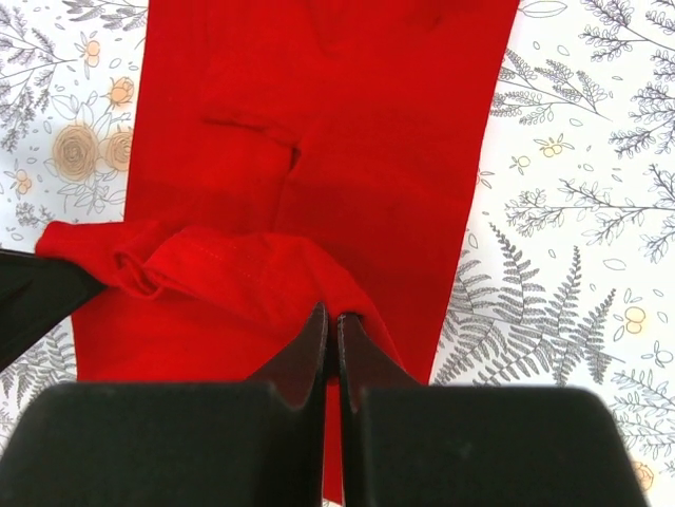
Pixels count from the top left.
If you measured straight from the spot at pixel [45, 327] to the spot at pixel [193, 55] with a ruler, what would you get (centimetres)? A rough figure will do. 17
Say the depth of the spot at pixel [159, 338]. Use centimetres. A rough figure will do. 24
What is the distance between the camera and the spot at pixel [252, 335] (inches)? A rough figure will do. 9
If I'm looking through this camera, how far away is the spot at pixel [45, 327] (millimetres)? 190
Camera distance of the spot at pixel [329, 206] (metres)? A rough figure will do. 0.23
